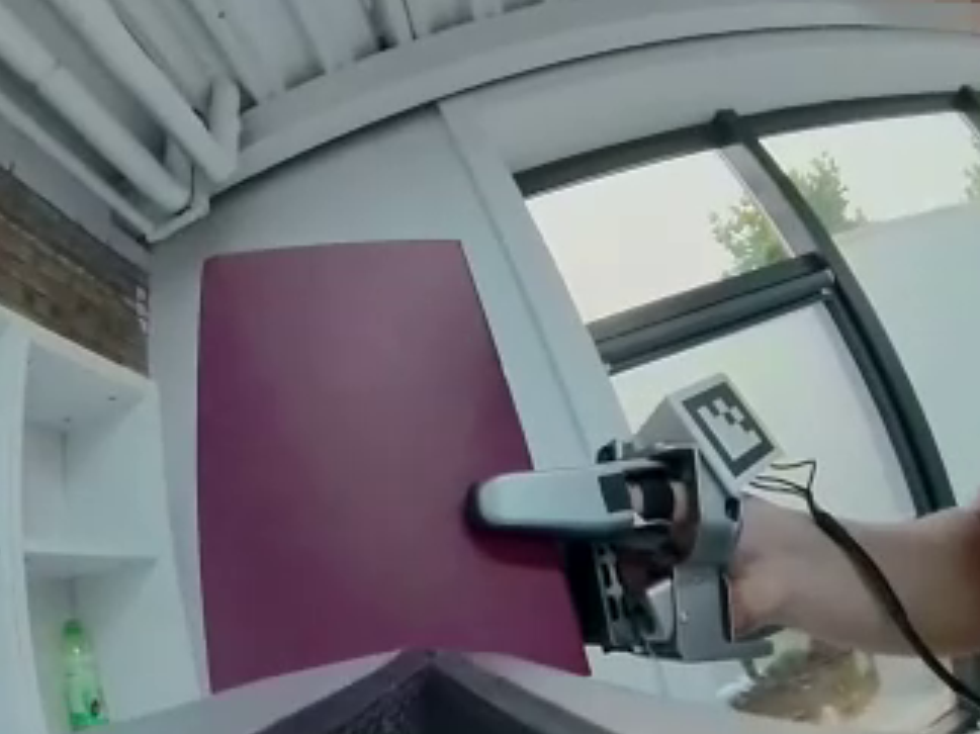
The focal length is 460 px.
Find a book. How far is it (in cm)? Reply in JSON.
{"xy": [350, 462], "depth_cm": 20.8}
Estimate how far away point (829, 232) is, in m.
1.255
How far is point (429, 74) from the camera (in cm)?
117.9
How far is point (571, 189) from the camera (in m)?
1.518
